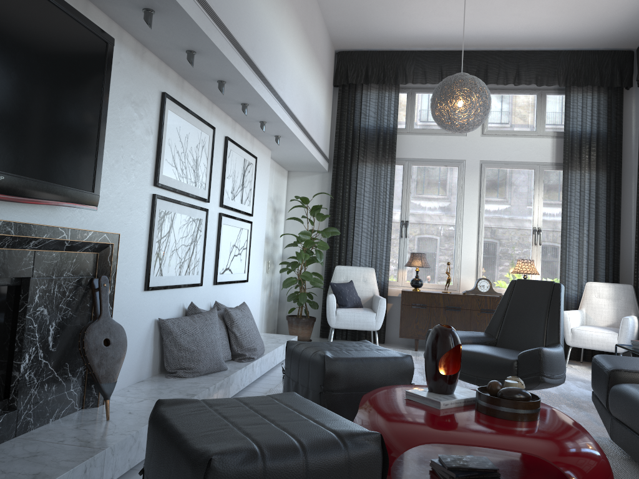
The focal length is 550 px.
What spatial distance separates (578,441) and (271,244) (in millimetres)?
4292

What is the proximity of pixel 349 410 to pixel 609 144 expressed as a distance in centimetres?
451

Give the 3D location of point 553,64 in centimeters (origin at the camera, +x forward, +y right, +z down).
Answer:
(595, 252, -165)

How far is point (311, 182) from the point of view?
6.45m

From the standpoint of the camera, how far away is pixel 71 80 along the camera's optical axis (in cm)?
206

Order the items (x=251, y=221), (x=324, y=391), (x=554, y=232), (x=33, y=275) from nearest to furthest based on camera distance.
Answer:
(x=33, y=275) → (x=324, y=391) → (x=251, y=221) → (x=554, y=232)

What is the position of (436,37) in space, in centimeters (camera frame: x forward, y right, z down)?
(590, 125, -192)

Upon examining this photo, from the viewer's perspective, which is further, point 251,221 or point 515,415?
point 251,221

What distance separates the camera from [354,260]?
6.17m

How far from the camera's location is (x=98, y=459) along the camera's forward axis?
188cm

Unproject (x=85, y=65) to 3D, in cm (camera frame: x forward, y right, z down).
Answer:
(214, -91, -59)

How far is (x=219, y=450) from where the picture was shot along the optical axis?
136 cm

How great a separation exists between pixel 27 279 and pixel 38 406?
50 centimetres

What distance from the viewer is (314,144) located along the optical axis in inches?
216

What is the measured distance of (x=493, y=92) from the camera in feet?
20.3

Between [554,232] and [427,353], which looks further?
[554,232]

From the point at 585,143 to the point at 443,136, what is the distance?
146cm

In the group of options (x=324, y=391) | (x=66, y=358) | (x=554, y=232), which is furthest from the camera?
(x=554, y=232)

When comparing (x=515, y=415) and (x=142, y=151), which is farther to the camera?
(x=142, y=151)

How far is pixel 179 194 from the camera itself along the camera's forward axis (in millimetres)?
3330

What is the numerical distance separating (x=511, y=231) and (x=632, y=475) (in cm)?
384

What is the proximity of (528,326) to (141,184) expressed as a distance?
2.65 m

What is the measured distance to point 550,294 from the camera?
3744mm
